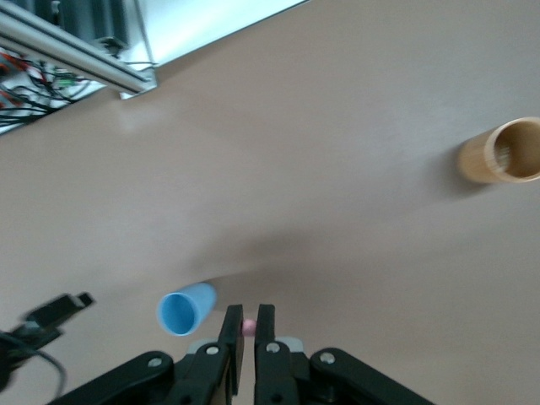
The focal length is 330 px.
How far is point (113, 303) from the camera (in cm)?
72.7
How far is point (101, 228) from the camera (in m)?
0.721
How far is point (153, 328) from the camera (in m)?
0.706
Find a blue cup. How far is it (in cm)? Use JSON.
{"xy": [182, 310], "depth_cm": 62.2}
